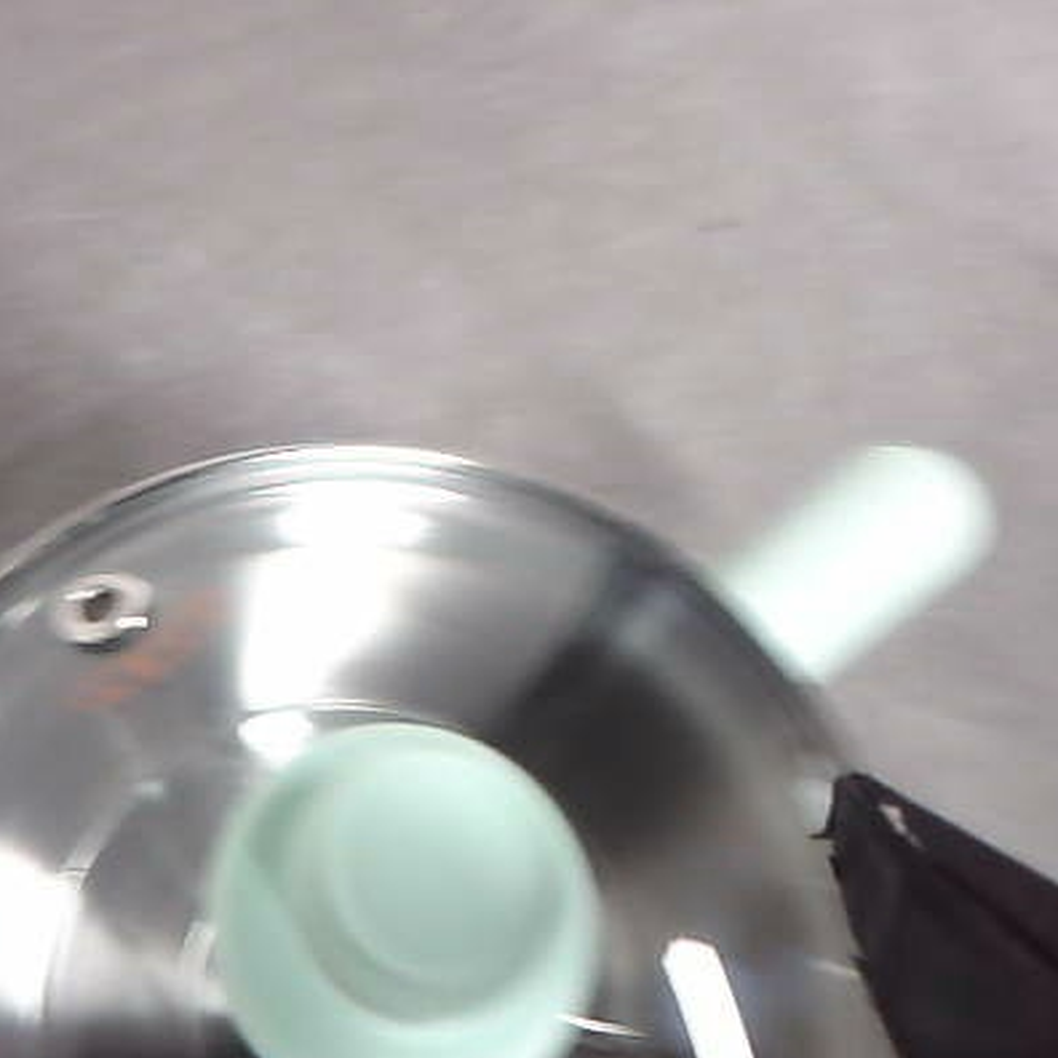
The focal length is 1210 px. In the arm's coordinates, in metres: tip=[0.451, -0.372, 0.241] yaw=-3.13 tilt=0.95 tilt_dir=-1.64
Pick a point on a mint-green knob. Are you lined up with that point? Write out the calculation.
Mint-green knob: at (404, 888)
Going straight down, the gripper lands at: (391, 867)
Offset right in the image ≈ 0.001 m
Offset up in the image ≈ -0.002 m
Image right, in the arm's axes = (cos(yaw), sin(yaw)) = (cos(-3.13), sin(-3.13)) = (-1.000, -0.012)
Image up, in the arm's axes = (-sin(yaw), cos(yaw)) = (0.012, -1.000)
Move = offset right * image right + offset up * image up = 0.001 * (-1.000, -0.012) + (-0.002) * (0.012, -1.000) = (-0.001, 0.002) m
Target = tip + move = (0.451, -0.372) + (-0.001, 0.002) = (0.450, -0.370) m
Distance to move = sqrt((-0.001)^2 + 0.002^2) = 0.002 m
Lined up (within 0.02 m)? 0.002 < 0.02, so yes
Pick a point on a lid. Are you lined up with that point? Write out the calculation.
Lid: at (391, 661)
Going straight down, the gripper lands at: (391, 867)
Offset right in the image ≈ 0.006 m
Offset up in the image ≈ 0.055 m
Image right, in the arm's axes = (cos(yaw), sin(yaw)) = (cos(-3.13), sin(-3.13)) = (-1.000, -0.012)
Image up, in the arm's axes = (-sin(yaw), cos(yaw)) = (0.012, -1.000)
Move = offset right * image right + offset up * image up = 0.006 * (-1.000, -0.012) + 0.055 * (0.012, -1.000) = (-0.005, -0.055) m
Target = tip + move = (0.451, -0.372) + (-0.005, -0.055) = (0.446, -0.427) m
Distance to move = sqrt((-0.005)^2 + (-0.055)^2) = 0.055 m
Lined up (within 0.02 m)? 0.055 >= 0.02, so no
